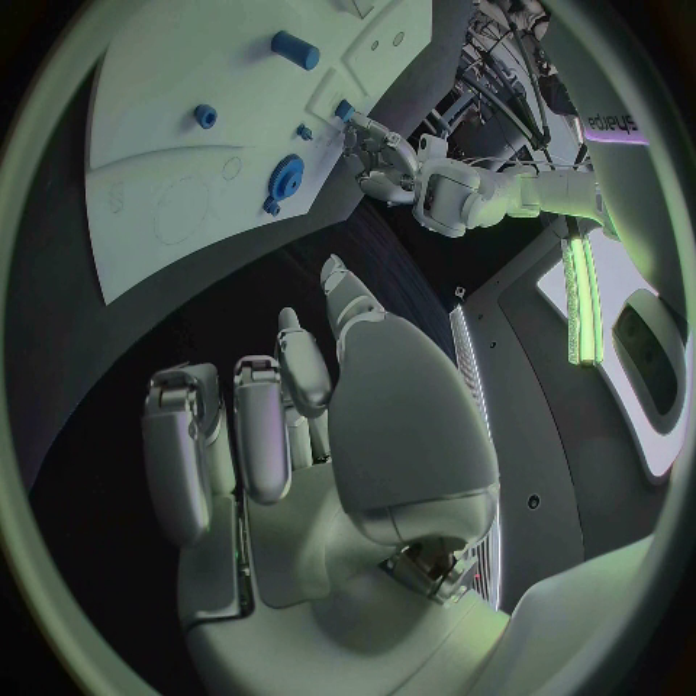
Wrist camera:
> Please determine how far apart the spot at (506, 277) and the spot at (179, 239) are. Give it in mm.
Approx. 3048 millimeters
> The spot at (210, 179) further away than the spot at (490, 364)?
No
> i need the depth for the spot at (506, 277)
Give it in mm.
Approx. 1982 millimeters
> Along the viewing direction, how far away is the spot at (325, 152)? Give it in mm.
Approx. 271 millimeters
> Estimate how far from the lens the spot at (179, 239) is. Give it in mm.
Approx. 151 millimeters
